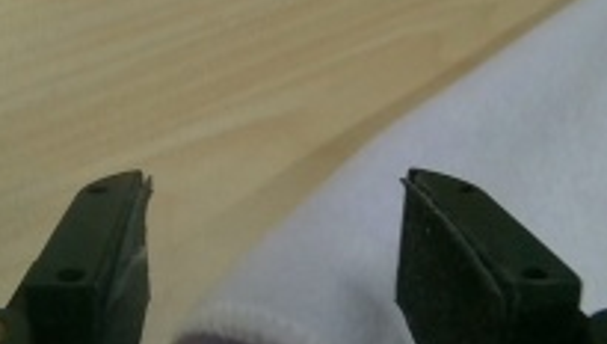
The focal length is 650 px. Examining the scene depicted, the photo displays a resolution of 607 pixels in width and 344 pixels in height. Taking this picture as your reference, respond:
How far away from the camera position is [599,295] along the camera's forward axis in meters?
0.182

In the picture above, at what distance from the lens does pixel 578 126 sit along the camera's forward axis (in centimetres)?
21.7

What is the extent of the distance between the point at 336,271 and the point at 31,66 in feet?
0.325

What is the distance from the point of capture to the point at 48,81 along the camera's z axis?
0.160m

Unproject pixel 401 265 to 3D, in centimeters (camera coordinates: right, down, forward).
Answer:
(1.5, 1.5, 10.6)

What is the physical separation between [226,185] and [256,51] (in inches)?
2.02

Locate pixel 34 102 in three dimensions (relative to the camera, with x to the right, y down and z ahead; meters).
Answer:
(-0.068, -0.018, 0.155)

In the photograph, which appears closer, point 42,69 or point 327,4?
point 42,69

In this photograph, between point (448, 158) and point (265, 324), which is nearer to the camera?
point (265, 324)

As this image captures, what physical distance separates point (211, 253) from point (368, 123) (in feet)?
0.229

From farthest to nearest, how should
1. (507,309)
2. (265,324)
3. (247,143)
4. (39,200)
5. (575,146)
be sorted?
(575,146)
(247,143)
(39,200)
(265,324)
(507,309)

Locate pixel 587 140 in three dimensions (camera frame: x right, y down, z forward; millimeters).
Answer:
(88, -10, 216)

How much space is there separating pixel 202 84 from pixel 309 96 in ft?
0.108

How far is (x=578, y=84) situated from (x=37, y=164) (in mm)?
176

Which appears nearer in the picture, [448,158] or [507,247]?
[507,247]

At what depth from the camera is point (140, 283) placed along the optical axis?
86 mm

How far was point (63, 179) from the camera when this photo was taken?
146 mm

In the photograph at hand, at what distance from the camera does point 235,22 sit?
0.200 m

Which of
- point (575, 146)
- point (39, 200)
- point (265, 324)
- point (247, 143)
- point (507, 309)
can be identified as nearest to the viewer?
point (507, 309)

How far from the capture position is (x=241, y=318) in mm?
102

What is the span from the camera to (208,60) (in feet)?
0.610

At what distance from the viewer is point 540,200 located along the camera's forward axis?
191 mm

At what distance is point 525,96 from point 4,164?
154mm
